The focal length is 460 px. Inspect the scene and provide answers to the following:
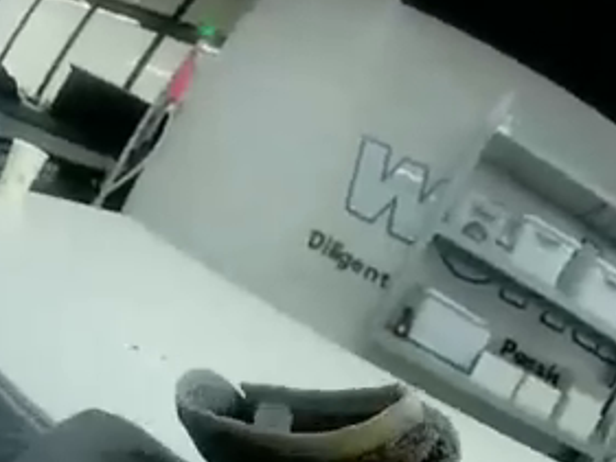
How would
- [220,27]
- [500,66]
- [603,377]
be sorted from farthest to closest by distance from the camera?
[220,27] → [500,66] → [603,377]

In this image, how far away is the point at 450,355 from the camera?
2.12 m

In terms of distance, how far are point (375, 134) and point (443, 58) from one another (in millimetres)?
659

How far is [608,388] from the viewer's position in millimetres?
2199

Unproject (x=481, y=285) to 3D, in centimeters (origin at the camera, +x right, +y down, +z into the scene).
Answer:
(96.8, 30.0, 247.4)

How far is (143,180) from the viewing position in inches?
108.24

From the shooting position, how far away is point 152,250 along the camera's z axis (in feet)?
2.95

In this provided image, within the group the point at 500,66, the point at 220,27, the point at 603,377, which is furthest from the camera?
the point at 220,27

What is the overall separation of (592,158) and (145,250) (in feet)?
8.51

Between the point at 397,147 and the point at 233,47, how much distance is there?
1218 millimetres

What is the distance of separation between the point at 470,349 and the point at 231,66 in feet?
7.04

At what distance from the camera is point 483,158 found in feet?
7.99

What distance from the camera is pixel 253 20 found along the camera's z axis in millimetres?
2755

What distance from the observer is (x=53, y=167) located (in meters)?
2.30

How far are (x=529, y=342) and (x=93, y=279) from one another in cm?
246.0

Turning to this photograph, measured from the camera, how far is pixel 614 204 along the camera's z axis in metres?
1.86

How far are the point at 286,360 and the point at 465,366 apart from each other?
1714 mm

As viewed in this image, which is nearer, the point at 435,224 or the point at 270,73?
the point at 435,224

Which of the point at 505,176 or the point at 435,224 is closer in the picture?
the point at 435,224

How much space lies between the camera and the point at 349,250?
2.63 m

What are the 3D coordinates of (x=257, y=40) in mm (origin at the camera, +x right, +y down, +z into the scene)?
(-361, -1192, 2748)

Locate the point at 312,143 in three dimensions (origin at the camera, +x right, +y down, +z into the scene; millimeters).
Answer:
(14, -512, 2704)

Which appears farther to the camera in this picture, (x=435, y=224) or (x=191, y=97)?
(x=191, y=97)
